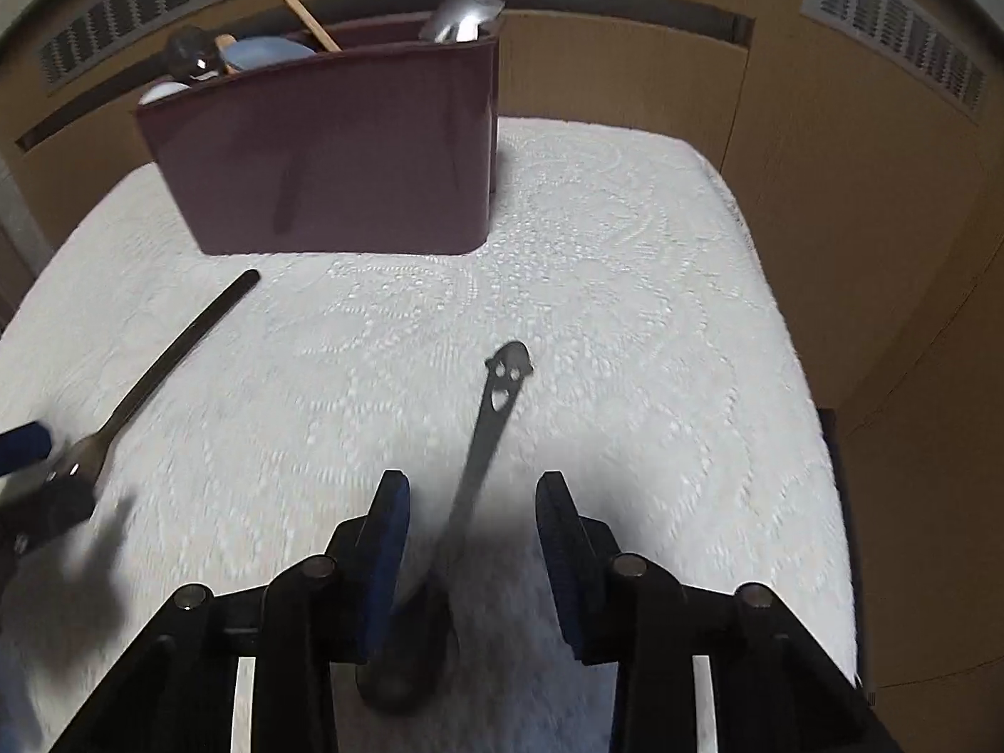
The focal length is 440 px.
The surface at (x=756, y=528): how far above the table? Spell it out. zero centimetres
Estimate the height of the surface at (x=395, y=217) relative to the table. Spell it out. two centimetres
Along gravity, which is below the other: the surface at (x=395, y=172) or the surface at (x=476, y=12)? the surface at (x=395, y=172)
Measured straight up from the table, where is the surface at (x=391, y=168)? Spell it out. five centimetres
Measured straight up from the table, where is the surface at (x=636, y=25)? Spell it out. nine centimetres
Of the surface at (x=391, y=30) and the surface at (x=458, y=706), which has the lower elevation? the surface at (x=458, y=706)
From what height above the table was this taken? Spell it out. fourteen centimetres
